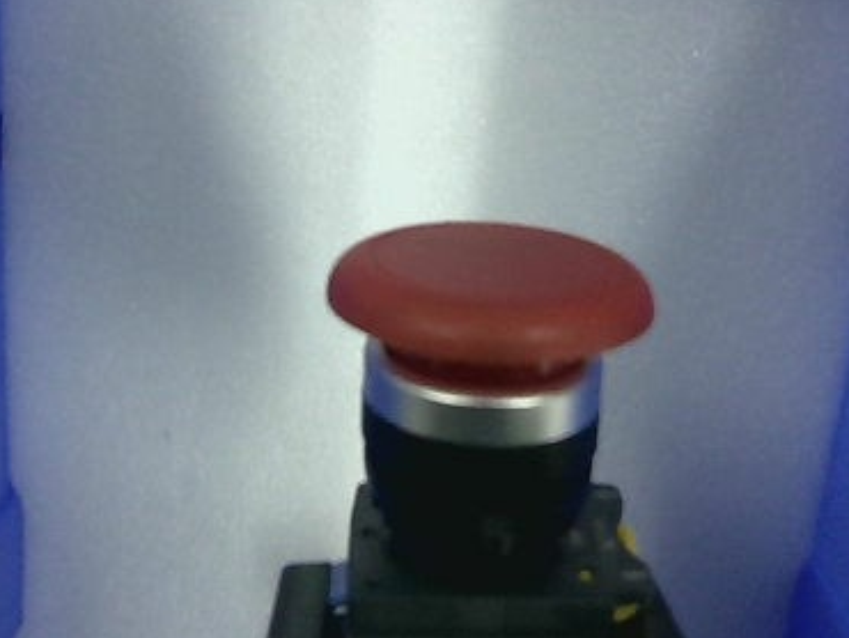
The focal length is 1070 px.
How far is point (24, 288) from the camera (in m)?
0.222
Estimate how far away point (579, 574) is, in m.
0.135
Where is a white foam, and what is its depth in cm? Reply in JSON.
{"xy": [274, 60], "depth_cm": 20.9}
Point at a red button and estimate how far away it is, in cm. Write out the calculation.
Position in the image: (508, 306)
Edges: (331, 305), (650, 305)
Apparent size = 650 − 331 = 319 px
True size ≈ 4.0 cm
Depth = focal length × true size ÷ apparent size = 1070 × 4.0 ÷ 319 = 13.4 cm
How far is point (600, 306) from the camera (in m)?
0.128
